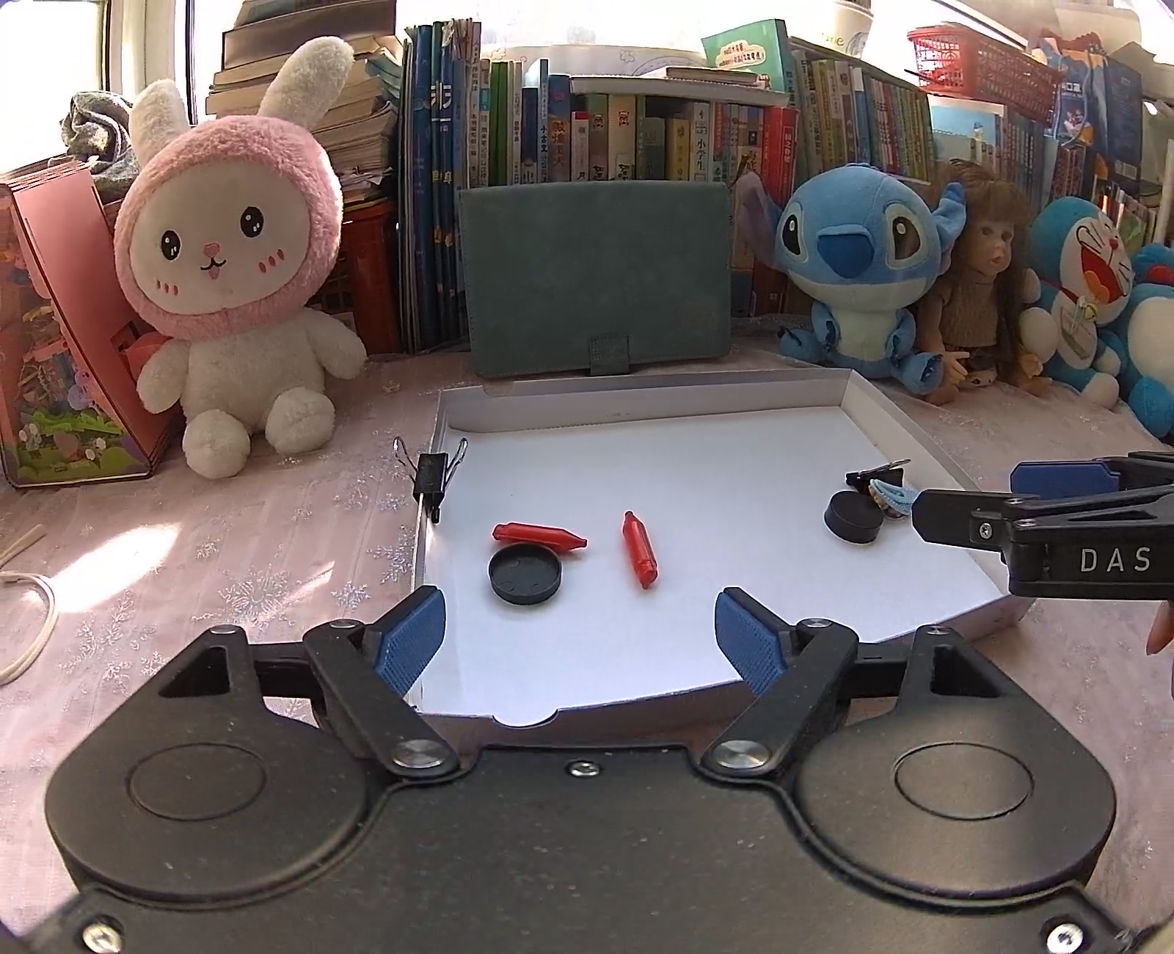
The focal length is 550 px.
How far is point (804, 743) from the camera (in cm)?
6.4
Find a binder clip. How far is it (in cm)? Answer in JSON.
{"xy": [430, 472], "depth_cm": 26.5}
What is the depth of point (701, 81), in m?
0.395
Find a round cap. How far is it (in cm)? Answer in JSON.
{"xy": [523, 571], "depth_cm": 24.9}
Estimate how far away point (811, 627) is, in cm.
9.8
